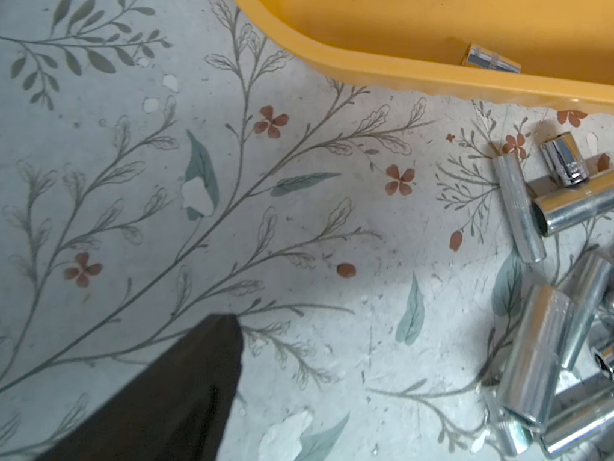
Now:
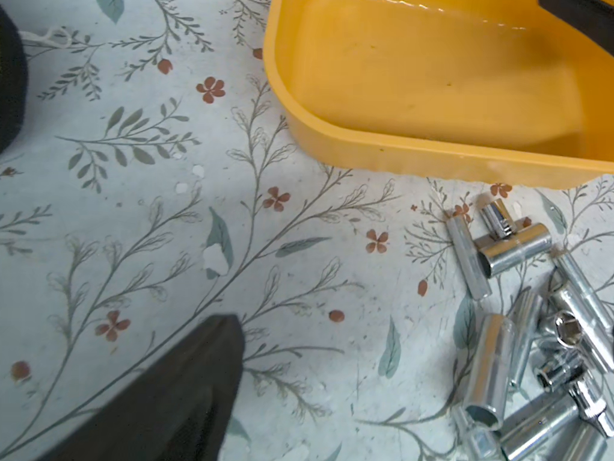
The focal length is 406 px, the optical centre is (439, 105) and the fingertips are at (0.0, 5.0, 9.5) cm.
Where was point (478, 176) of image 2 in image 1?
[541, 103]
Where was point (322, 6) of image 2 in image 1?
out of view
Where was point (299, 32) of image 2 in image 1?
out of view
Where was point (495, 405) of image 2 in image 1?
[537, 408]
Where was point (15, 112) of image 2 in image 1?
out of view
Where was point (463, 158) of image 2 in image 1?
[517, 92]
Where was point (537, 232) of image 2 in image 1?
out of view
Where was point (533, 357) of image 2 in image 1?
[592, 331]
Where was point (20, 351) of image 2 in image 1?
out of view
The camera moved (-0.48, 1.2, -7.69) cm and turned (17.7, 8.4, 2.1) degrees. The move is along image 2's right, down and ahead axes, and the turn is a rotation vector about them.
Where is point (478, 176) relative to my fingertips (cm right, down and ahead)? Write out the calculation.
Match in image 1: (541, 103)
Lens distortion: small, but non-square pixels can throw off triangulation
Depth by eye: about 25.1 cm
Right of the camera: about 2.4 cm
Down from the camera: about 4.1 cm
From the fingertips = (right, down, depth) - fingertips = (2.4, 4.1, 25.1) - (0.0, 5.0, 9.5) = (2.4, -0.9, 15.6) cm
Would the fingertips close on that exact spot? no
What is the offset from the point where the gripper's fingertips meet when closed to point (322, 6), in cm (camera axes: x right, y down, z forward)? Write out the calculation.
Match in image 1: out of view, so can't triangulate
Depth by eye: about 30.2 cm
Right of the camera: about -8.6 cm
Down from the camera: about -6.9 cm
From the fingertips = (right, down, depth) - fingertips = (-8.6, -6.9, 30.2) - (0.0, 5.0, 9.5) = (-8.6, -11.9, 20.7) cm
Would the fingertips close on that exact spot? no
